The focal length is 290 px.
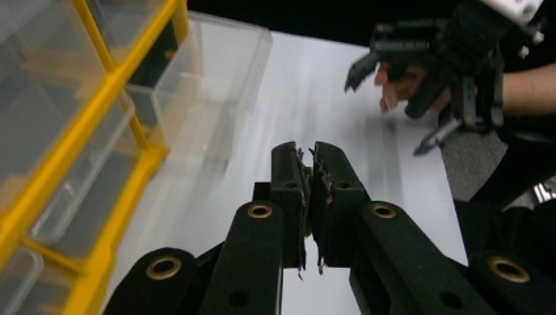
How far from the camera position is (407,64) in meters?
0.274

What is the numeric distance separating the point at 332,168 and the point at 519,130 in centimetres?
41.5

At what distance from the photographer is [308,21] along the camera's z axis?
129.1cm

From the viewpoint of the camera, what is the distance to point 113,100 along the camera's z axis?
0.208 meters

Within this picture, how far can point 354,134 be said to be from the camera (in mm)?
362

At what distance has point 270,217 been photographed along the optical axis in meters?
0.070

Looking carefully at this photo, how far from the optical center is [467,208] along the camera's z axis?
387 mm

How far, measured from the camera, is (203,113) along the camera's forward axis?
0.241 m

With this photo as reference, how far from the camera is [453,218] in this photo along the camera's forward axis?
12.12 inches

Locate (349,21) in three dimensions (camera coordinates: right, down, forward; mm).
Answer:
(318, -608, 1264)

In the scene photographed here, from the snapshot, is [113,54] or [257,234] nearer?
[257,234]

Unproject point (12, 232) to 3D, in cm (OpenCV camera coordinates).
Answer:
(-13.4, 3.8, 14.3)

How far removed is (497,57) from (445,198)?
153 millimetres

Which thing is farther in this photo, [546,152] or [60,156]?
[546,152]

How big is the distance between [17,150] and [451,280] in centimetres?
19.4

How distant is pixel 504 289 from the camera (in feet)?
0.170

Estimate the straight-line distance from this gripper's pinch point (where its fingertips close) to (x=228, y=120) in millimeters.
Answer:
146

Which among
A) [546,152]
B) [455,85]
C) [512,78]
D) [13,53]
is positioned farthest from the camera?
[546,152]

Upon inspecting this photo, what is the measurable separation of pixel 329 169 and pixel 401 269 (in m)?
0.038

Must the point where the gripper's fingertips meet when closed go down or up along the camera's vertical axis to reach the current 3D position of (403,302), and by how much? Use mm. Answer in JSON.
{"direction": "down", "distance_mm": 19}

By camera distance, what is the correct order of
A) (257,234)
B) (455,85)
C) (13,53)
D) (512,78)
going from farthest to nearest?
1. (512,78)
2. (455,85)
3. (13,53)
4. (257,234)

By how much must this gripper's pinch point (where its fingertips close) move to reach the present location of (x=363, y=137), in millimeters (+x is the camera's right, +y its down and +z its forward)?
(99, -34, 247)

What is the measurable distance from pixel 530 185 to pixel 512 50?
33.4 centimetres

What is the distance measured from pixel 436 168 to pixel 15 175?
384 mm

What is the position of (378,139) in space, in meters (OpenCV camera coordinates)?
(0.127, -0.023, 0.361)

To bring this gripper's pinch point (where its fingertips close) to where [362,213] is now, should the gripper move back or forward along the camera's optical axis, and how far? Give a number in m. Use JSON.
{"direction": "back", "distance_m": 0.041}

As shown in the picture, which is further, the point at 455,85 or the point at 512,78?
the point at 512,78
